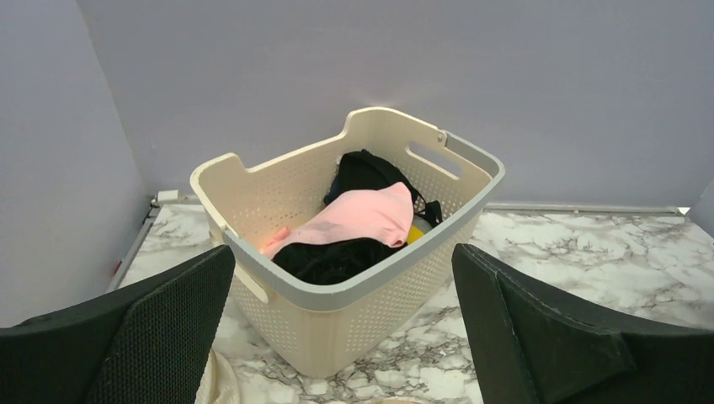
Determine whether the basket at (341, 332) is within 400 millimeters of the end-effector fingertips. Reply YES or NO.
YES.
